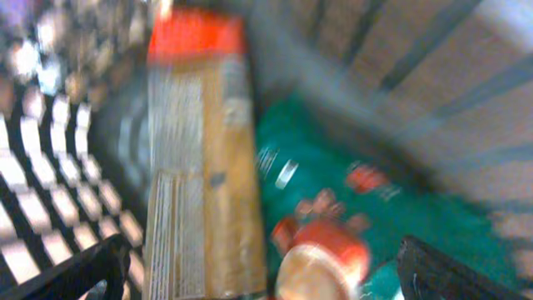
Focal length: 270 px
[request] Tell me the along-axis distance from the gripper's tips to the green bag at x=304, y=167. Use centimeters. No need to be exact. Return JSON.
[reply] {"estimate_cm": 10}
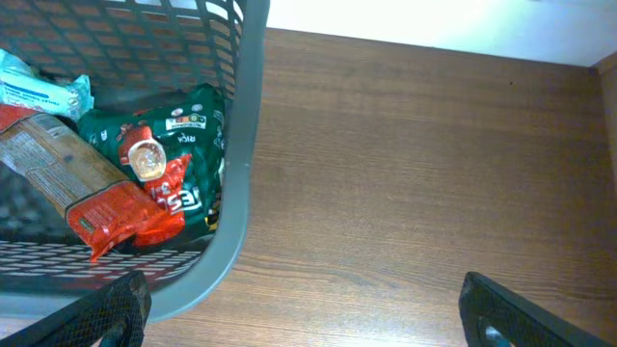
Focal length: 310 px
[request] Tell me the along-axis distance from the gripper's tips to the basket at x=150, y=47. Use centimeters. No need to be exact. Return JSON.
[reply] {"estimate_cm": 34}
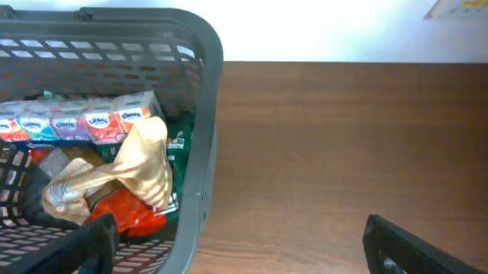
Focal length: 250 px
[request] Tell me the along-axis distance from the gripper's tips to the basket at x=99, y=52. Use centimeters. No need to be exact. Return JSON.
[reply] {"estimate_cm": 28}
